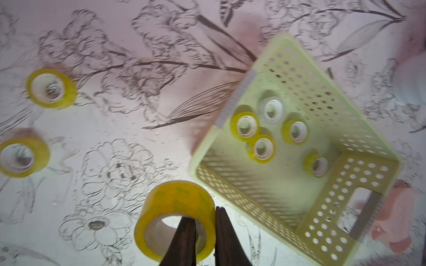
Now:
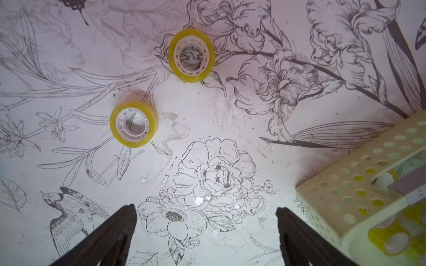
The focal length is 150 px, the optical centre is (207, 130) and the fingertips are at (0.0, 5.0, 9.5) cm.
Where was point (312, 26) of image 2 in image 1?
[143, 37]
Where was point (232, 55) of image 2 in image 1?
[90, 76]
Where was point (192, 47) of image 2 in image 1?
[54, 81]
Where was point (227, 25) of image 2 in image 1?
[76, 57]
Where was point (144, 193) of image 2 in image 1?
[60, 215]
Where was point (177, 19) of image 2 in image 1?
[33, 66]
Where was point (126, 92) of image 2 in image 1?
[9, 135]
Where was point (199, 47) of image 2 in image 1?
[56, 80]
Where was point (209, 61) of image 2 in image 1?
[65, 87]
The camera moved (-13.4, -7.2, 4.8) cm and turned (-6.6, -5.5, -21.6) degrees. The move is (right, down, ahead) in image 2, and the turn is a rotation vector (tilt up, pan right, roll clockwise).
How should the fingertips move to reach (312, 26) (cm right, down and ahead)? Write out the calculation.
Same point in image 1: (143, 37)
Lens distortion: small
Corrected for the turn = (143, 37) rotated by (6.6, 5.5, 21.6) degrees = (198, -2)
Shift in x = 198 − 312 = -114 px
Pixels from centre = 198 − 207 = -9 px
Depth = (focal length × move right − pixels from centre × move ahead) ÷ shift = (150 × (-13.4) − (-9) × 4.8) ÷ (-114) = (-2010 − (-43.2)) ÷ (-114) = -1966.8 ÷ (-114) = 17.3 cm
Right of the camera ≈ 12.3 cm
Down from the camera ≈ -11.3 cm
From the fingertips = (right, down, depth) − fingertips = (12.3, -11.3, 17.3) − (0.0, 5.0, 9.5) = (12.3, -16.3, 7.8) cm
Between the fingers? no
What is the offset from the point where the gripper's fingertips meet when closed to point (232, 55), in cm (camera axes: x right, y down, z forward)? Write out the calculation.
Same point in image 1: (90, 76)
Lens distortion: small
Corrected for the turn = (90, 76) rotated by (6.6, 5.5, 21.6) degrees = (135, 22)
Shift in x = 135 − 232 = -97 px
Pixels from centre = 135 − 207 = -72 px
Depth = (focal length × move right − pixels from centre × move ahead) ÷ shift = (150 × (-13.4) − (-72) × 4.8) ÷ (-97) = (-2010 − (-345.6)) ÷ (-97) = -1664.4 ÷ (-97) = 17.2 cm
Right of the camera ≈ 2.8 cm
Down from the camera ≈ -8.1 cm
From the fingertips = (right, down, depth) − fingertips = (2.8, -8.1, 17.2) − (0.0, 5.0, 9.5) = (2.8, -13.1, 7.7) cm
Between the fingers? no
